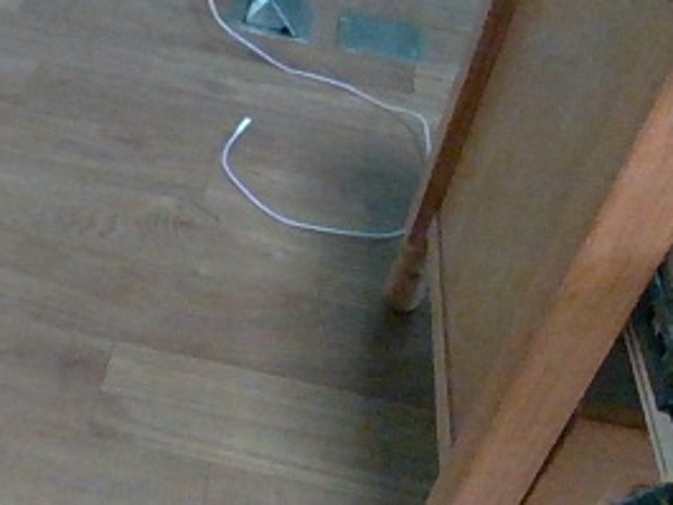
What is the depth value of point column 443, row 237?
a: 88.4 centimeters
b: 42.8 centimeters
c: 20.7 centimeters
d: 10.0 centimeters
a

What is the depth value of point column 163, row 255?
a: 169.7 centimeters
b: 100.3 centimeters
b

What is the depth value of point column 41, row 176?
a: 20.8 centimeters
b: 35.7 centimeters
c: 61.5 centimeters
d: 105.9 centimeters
d

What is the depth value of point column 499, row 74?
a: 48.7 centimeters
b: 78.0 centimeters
b

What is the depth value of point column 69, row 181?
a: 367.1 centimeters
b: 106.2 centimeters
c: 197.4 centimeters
b

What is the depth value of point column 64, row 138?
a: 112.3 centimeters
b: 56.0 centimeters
a

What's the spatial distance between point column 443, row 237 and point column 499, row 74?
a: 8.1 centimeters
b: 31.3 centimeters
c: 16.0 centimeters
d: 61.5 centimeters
c

